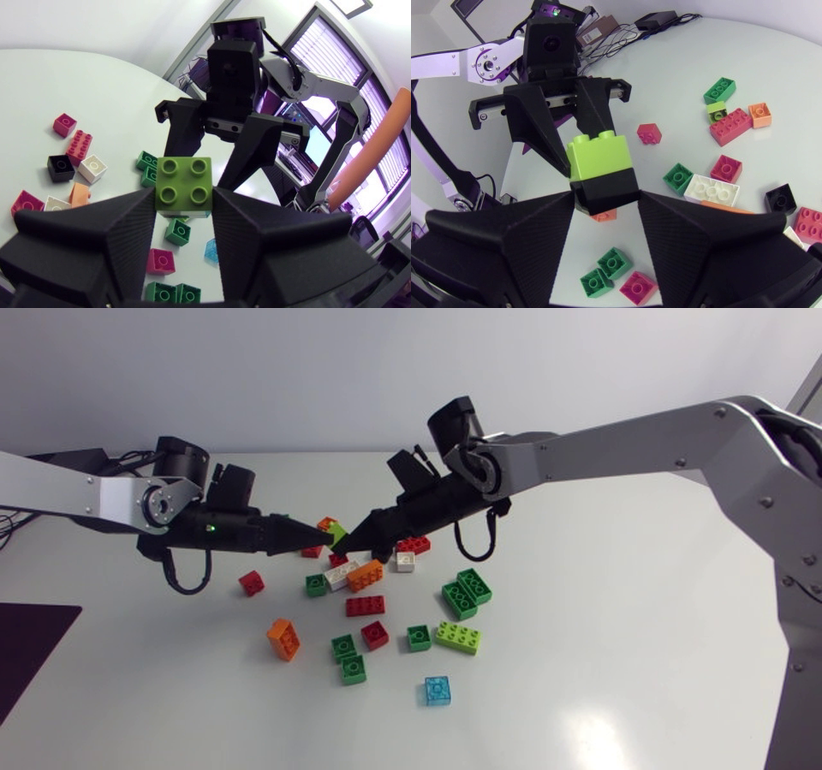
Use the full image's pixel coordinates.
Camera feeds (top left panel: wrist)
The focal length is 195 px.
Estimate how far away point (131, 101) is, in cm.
55.0
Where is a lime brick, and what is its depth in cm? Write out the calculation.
Pixel: (183, 179)
Opposite edges: (155, 187), (211, 187)
Span in the image = 211 - 155 = 56 px
Actual span ≈ 3.1 cm
Distance = focal length × actual span / span in the image = 195 × 3.1 / 56 = 10.8 cm
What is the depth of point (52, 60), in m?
0.434
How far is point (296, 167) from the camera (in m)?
1.663
